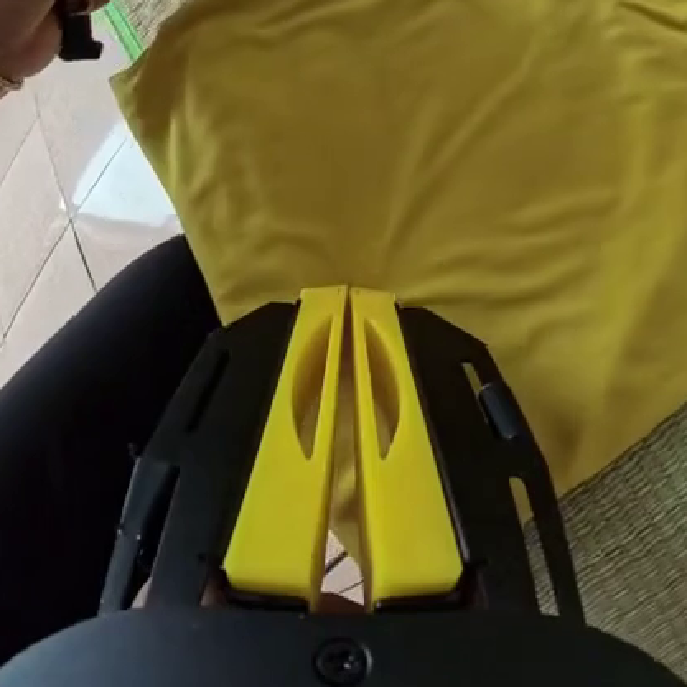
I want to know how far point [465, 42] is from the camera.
around 7.4 inches
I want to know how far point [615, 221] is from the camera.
around 6.6 inches
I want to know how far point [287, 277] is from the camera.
around 8.7 inches
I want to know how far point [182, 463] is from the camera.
around 2.9 inches
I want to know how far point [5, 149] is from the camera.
around 63.0 inches
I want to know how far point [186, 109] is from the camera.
around 9.6 inches
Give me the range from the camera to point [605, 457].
around 6.7 inches
